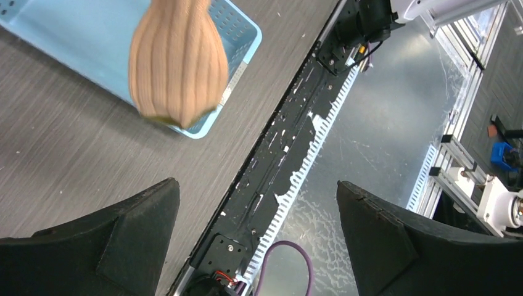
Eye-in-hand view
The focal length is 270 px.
Operator: Along the approach direction, how far is the blue basket @ 81,30 past the fingertips? A rough figure will do.
Robot: Approx. 29 centimeters.
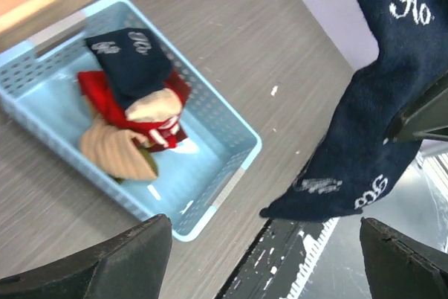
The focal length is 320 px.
Operator: Along the approach direction, how far is the basket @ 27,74 past the fingertips? A rough figure will do.
Robot: Approx. 27 centimeters.
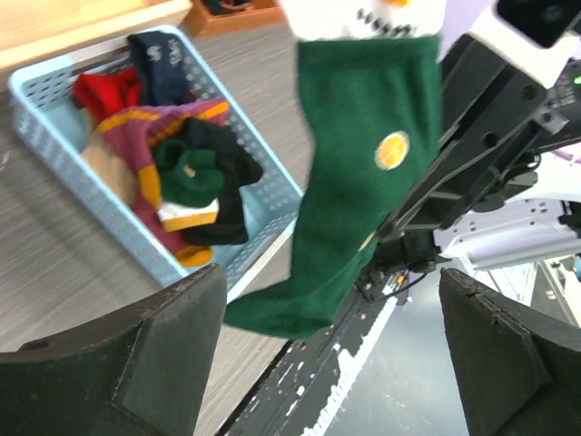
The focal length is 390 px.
Operator: Along the approach direction, how far is the light blue basket @ 53,138 past the fingertips? A rough figure will do.
Robot: Approx. 21 centimeters.
